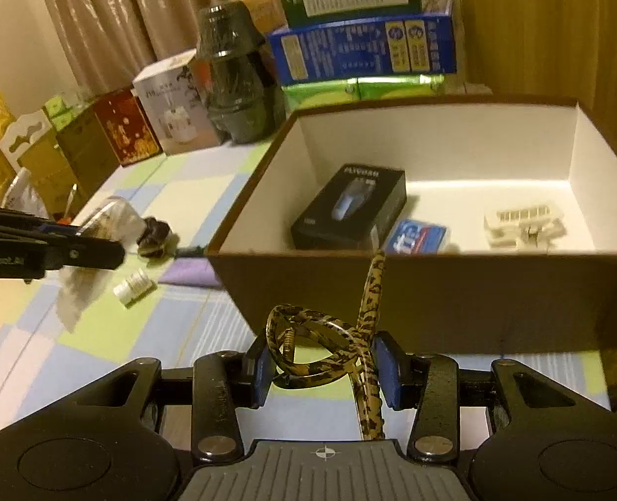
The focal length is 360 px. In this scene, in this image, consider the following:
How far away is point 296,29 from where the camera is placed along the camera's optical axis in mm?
489

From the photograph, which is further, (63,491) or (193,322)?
(193,322)

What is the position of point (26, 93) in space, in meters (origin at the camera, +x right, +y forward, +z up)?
(-1.517, 1.420, 0.835)

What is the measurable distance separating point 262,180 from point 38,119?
1.649 meters

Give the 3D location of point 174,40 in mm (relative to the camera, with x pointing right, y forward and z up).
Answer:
(-633, 1450, 977)

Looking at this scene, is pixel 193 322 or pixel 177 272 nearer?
pixel 193 322

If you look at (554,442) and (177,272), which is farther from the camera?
(177,272)

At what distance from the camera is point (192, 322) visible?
38.1cm

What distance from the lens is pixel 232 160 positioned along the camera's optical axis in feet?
2.060

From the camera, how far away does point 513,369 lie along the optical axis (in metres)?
0.079

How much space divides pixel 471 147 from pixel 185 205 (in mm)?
421

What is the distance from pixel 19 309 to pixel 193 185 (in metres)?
0.383

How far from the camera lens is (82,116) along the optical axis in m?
1.196

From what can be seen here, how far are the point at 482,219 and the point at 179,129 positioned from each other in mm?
569

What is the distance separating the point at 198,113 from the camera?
0.639m

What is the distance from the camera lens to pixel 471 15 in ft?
1.791

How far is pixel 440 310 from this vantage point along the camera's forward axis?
9.51 inches
